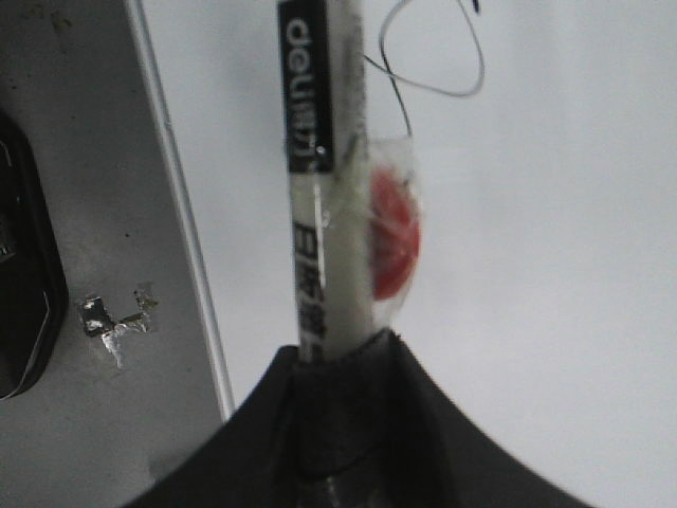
distance from camera to the point at (655, 482): 22.3 centimeters
the point at (183, 298) camera range: 109.9 centimeters
the point at (415, 253) z distance from camera: 11.2 centimeters
